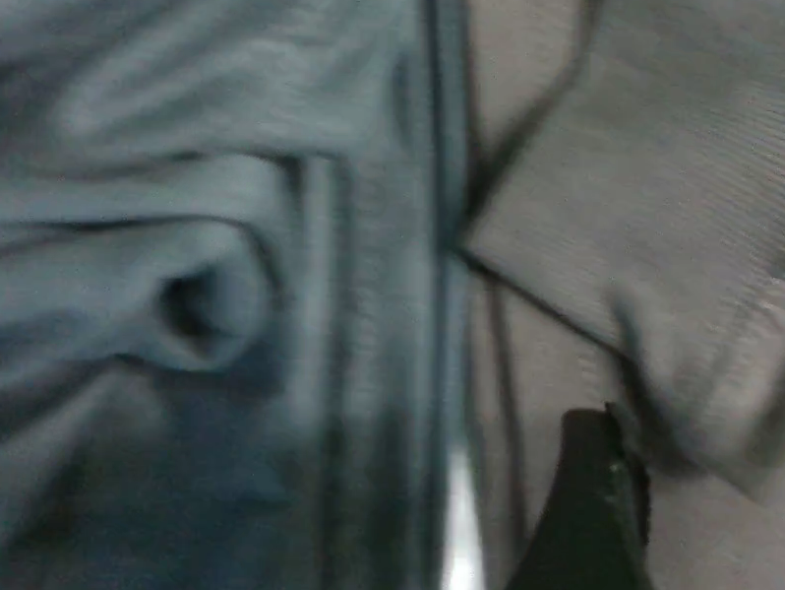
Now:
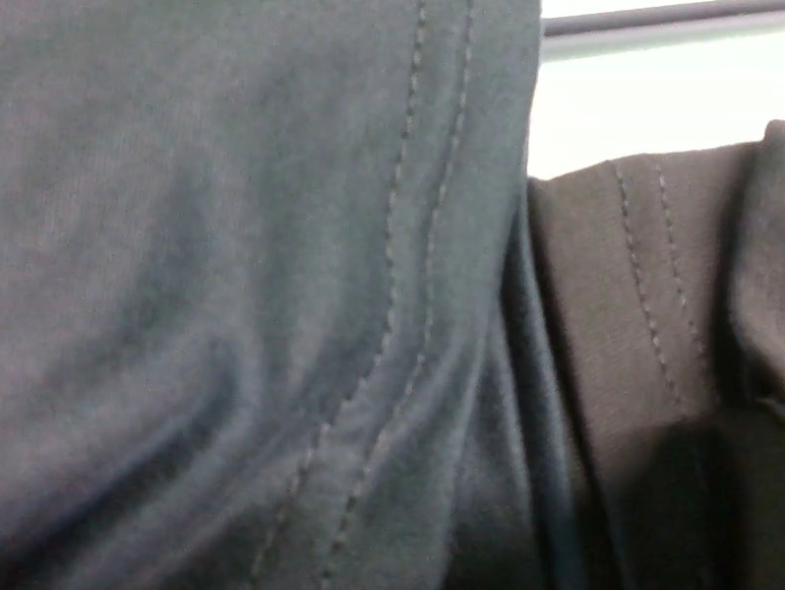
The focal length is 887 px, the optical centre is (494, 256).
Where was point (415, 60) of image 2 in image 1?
out of view
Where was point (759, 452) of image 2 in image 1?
on the gripper
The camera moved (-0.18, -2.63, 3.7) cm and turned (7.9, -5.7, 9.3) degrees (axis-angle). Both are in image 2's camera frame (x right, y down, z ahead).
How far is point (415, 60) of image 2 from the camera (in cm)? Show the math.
Match in image 1: out of view, so can't triangulate
Estimated depth ≈ 10.1 cm
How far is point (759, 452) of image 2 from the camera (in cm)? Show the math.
Match in image 1: it moves with the camera, so can't triangulate
Estimated depth ≈ 10.3 cm
